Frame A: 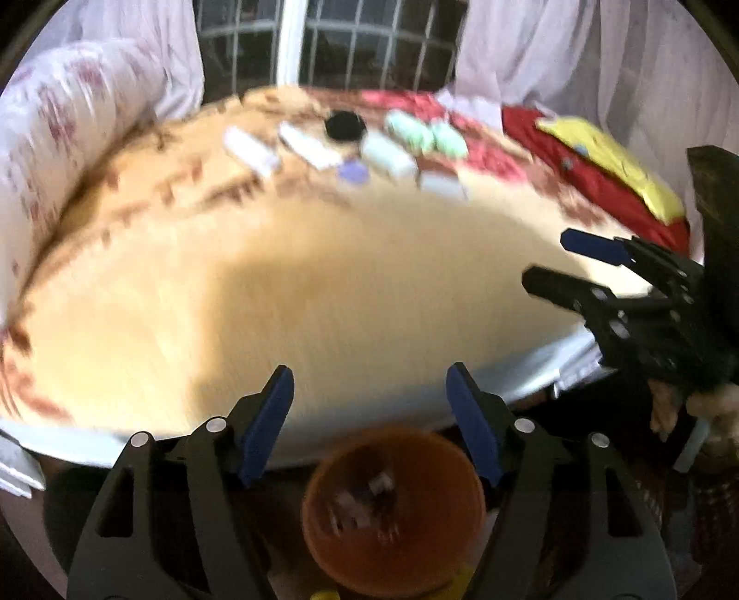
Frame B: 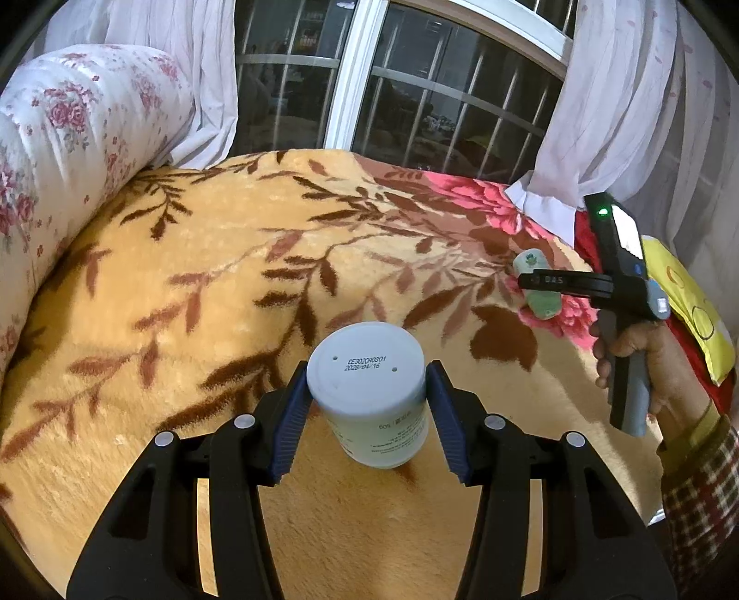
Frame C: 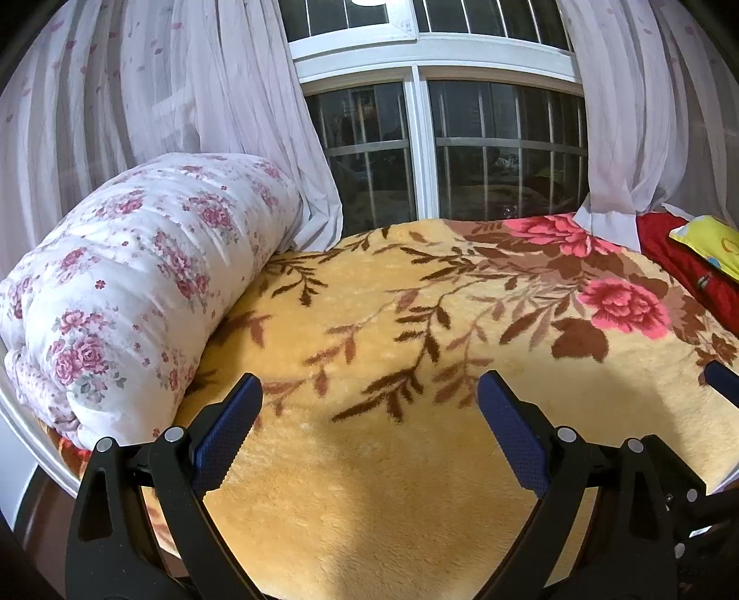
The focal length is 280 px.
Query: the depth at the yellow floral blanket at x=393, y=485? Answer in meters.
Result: approximately 0.181 m
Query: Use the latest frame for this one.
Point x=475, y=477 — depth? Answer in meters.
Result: approximately 0.175 m
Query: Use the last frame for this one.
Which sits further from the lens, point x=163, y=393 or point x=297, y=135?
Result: point x=297, y=135
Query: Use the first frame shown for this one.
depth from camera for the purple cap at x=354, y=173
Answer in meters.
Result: approximately 0.294 m
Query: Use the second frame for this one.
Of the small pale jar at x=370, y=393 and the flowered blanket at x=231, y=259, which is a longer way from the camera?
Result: the flowered blanket
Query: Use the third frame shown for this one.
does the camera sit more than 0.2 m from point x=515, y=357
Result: yes
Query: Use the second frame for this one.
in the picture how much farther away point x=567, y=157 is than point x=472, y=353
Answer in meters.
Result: approximately 0.168 m
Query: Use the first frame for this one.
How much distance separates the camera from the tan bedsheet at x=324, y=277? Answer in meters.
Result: approximately 0.170 m
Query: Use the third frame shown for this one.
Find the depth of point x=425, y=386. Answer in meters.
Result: approximately 0.286 m
